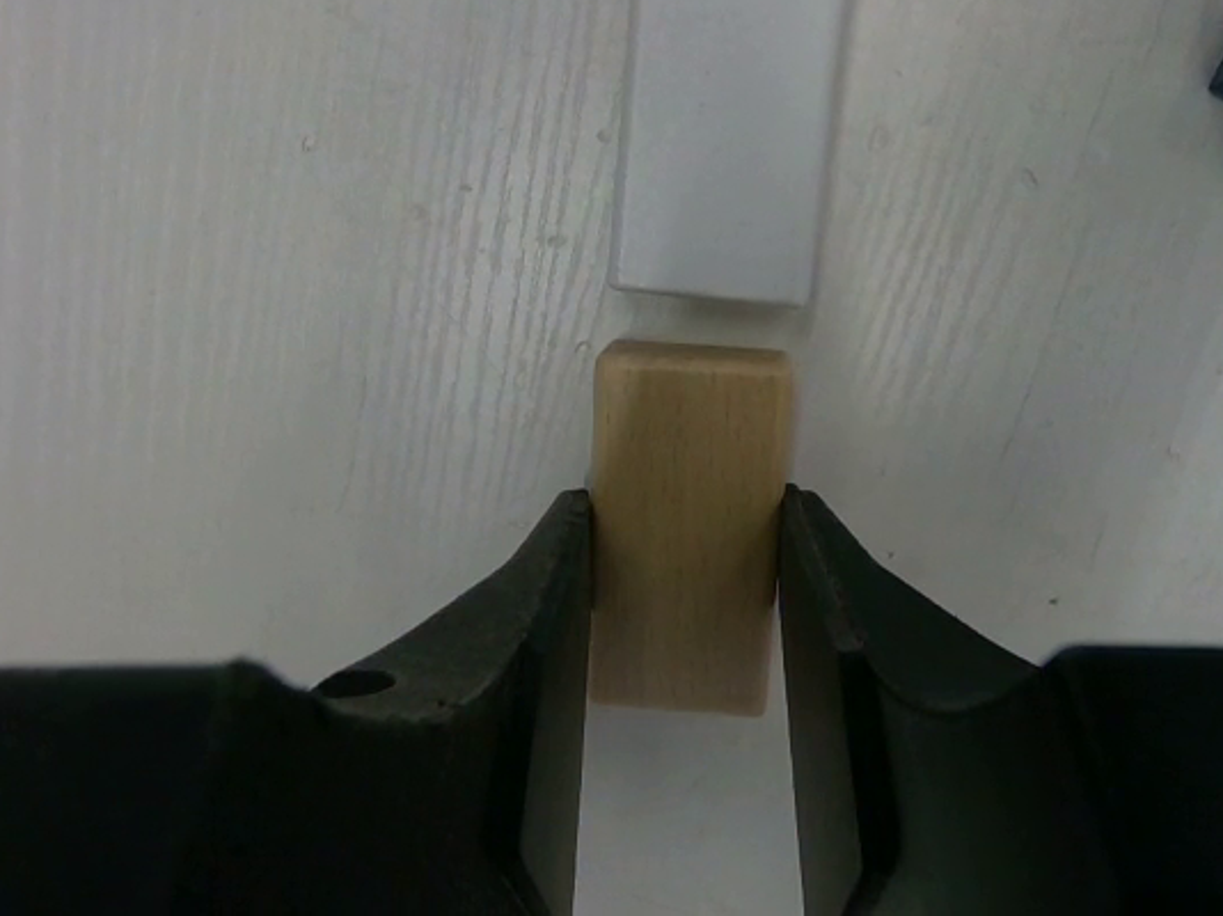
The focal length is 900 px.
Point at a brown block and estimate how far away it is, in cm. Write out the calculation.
Position in the image: (692, 422)
Opposite edges: (677, 708), (696, 347)
Span in pixels = √((696 - 677)² + (708 - 347)²) = 361 px
Physical span ≈ 5.6 cm
Depth = focal length · physical span / span in pixels = 900 · 5.6 / 361 = 14.0 cm
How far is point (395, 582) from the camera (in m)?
0.156
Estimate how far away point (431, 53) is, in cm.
13.8
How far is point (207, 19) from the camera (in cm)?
13.9
